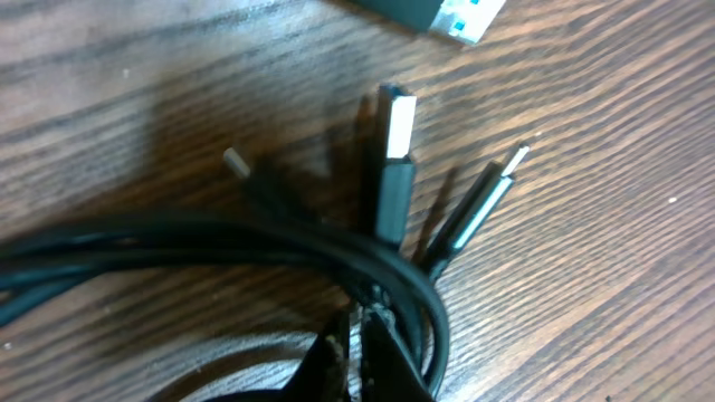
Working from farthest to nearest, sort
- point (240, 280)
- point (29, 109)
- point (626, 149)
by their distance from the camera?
point (626, 149)
point (240, 280)
point (29, 109)

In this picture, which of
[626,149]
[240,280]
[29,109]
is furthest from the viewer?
[626,149]

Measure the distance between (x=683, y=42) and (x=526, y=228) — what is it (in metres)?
0.072

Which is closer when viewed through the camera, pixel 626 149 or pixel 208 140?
pixel 208 140

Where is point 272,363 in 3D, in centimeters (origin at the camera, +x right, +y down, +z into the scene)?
(-2.4, 4.5, 9.9)

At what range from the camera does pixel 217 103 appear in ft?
0.260

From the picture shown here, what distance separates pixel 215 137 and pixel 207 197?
1.4 cm

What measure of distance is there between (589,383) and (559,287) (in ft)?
0.165

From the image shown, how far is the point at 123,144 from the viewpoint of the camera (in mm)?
77

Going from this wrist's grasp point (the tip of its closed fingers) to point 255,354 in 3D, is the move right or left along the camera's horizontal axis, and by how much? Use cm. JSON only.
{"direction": "left", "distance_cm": 2.7}

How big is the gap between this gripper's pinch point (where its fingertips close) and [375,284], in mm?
16

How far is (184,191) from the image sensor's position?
0.269ft

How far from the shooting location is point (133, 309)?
8.6 cm

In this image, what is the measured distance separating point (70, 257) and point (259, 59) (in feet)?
0.190

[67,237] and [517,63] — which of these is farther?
[517,63]

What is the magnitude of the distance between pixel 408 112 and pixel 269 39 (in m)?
0.034

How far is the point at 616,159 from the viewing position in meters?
0.113

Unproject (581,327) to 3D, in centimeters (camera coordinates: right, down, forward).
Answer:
(8.0, 4.5, 12.9)

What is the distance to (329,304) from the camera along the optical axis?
99 mm

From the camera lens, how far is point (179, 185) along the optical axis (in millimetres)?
81

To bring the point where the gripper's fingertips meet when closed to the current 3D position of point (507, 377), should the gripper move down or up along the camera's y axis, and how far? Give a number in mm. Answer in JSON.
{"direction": "down", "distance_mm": 28}

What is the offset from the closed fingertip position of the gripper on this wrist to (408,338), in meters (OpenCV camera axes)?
(0.014, 0.003, 0.001)

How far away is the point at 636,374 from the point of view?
0.145 metres

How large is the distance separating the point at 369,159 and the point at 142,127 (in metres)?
0.050

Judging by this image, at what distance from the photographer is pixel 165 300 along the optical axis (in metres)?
0.087

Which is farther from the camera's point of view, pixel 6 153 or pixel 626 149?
pixel 626 149

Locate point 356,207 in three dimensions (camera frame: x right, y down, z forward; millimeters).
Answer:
(-1, 1, 94)
